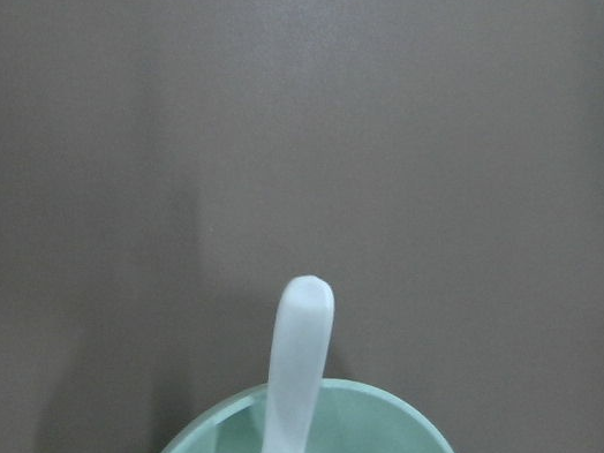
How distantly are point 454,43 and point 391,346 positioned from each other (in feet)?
0.517

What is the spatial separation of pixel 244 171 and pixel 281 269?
4.6 cm

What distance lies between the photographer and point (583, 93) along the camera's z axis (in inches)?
12.06

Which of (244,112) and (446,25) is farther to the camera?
(446,25)

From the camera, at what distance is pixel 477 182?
0.278 metres

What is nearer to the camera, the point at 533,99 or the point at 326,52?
the point at 326,52

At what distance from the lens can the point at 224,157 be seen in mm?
232

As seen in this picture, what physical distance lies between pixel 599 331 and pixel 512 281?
2.54 inches

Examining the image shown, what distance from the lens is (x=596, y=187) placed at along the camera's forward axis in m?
0.306

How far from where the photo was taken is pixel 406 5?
0.879ft

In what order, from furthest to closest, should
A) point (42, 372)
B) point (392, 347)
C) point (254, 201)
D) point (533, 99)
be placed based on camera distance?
point (533, 99) > point (392, 347) > point (254, 201) > point (42, 372)

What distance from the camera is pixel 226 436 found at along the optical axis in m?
0.214

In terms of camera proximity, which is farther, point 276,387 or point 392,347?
point 392,347

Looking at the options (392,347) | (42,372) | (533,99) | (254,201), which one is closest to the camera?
(42,372)

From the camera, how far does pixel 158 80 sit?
224 mm

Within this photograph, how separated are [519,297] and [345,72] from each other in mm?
147

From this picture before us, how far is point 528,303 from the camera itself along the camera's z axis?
0.285 metres

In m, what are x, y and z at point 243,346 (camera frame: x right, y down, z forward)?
(-0.025, 0.052, 0.232)

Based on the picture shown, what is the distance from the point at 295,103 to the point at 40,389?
0.520 ft

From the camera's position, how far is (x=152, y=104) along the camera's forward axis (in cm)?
22.3

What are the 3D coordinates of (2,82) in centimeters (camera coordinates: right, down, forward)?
(-11.6, -5.6, 20.3)

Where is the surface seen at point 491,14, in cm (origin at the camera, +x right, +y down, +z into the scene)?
(10.2, -11.4, 28.6)
